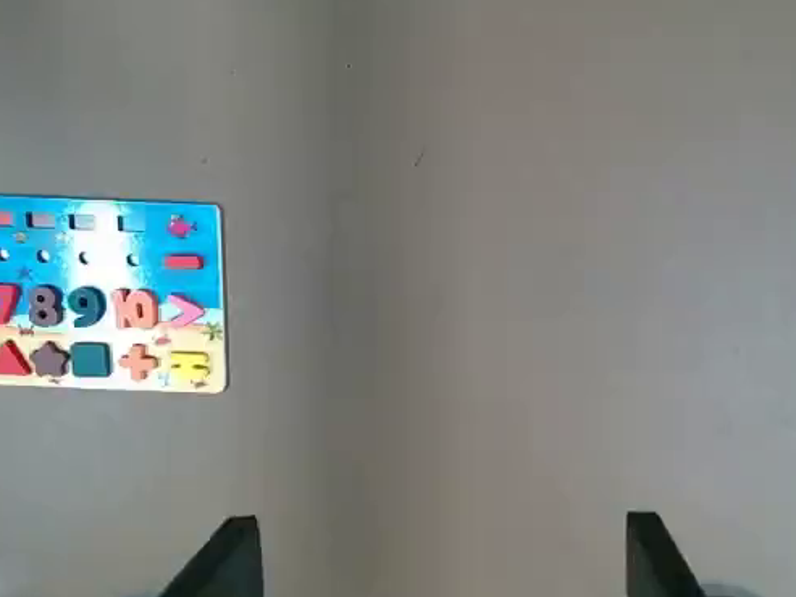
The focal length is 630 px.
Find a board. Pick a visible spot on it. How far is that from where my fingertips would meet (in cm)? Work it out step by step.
Where the fingertips would meet: at (449, 517), depth ≈ 15.6 cm
Board: at (96, 294), depth ≈ 57.6 cm
Ahead = object depth - fingertip depth = 57.6 - 15.6 = 42.0 cm
Right of the fingertips ≈ -35.1 cm
Down from the fingertips ≈ -5.8 cm
Total distance = √(ahead² + right² + down²) = √(42.0² + (-35.1)² + (-5.8)²) = 55.0 cm
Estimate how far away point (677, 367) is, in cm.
58.3
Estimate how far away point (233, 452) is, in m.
0.60
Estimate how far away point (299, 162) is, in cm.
55.8
